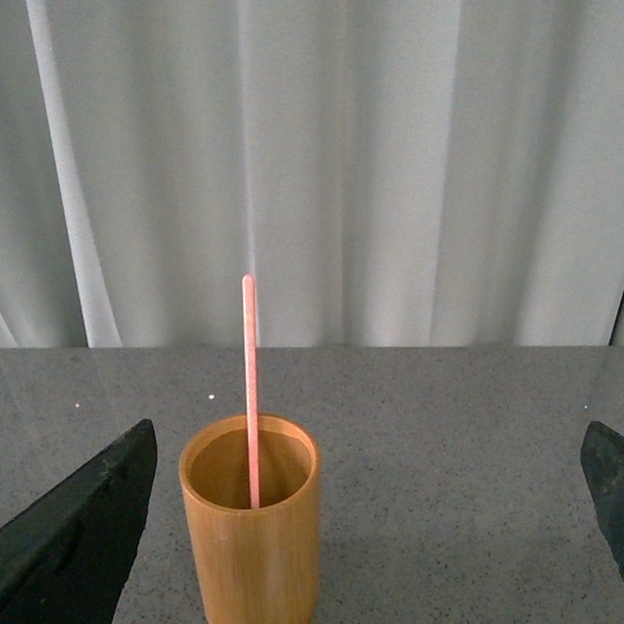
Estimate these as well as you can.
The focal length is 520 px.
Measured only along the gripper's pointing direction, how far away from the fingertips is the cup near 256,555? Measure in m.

about 0.103 meters

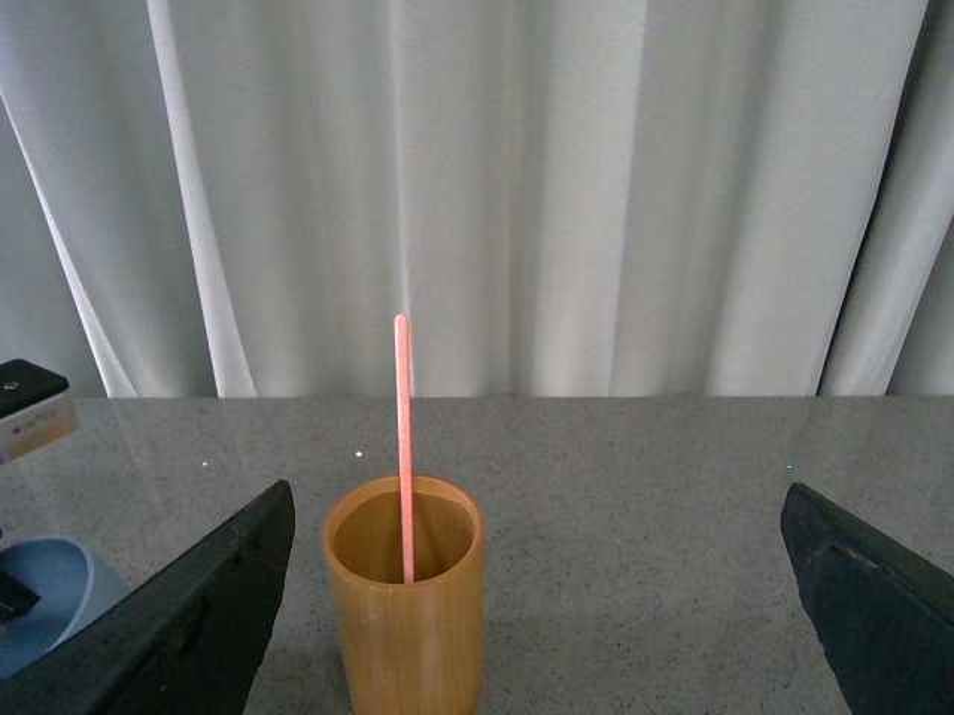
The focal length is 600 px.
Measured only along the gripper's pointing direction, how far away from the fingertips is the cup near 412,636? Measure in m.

about 0.102 meters

